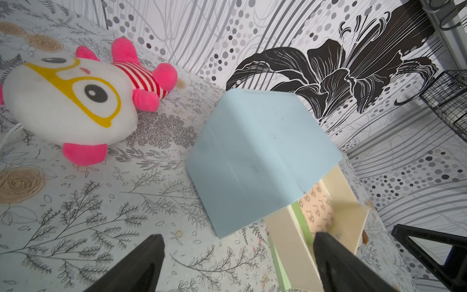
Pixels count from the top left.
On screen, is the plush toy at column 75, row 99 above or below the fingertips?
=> above
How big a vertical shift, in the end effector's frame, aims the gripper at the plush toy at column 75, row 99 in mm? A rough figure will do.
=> up: 50 mm
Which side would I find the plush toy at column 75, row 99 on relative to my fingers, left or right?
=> left
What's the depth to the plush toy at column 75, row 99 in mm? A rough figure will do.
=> 178 mm
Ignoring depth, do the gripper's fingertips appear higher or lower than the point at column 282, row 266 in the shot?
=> higher
